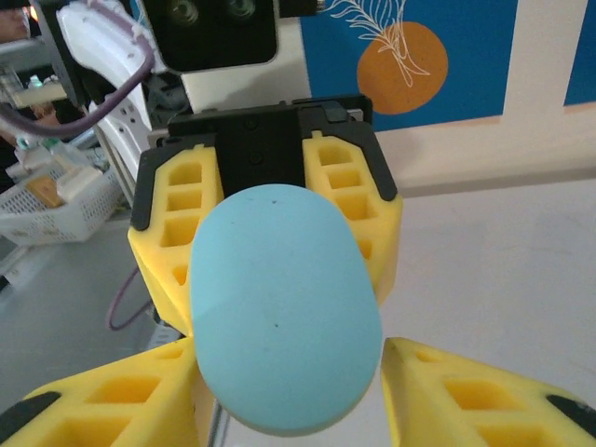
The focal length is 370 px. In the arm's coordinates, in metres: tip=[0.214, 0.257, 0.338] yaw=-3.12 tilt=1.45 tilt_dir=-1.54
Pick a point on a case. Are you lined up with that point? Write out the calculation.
Case: at (284, 307)
Going straight down, the gripper lands at: (301, 354)
Offset right in the image ≈ 0.001 m
Offset up in the image ≈ -0.009 m, after correcting for the viewing angle (in raw pixels, the point is above the landing spot)
Image right, in the arm's axes = (cos(yaw), sin(yaw)) = (cos(-3.12), sin(-3.12)) = (-1.000, -0.022)
Image up, in the arm's axes = (-sin(yaw), cos(yaw)) = (0.022, -1.000)
Move = offset right * image right + offset up * image up = 0.001 * (-1.000, -0.022) + (-0.009) * (0.022, -1.000) = (-0.001, 0.009) m
New position = tip + move = (0.214, 0.257) + (-0.001, 0.009) = (0.213, 0.266) m
Length of the move = sqrt((-0.001)^2 + 0.009^2) = 0.009 m
Lined up (within 0.02 m)? 0.009 < 0.02, so yes
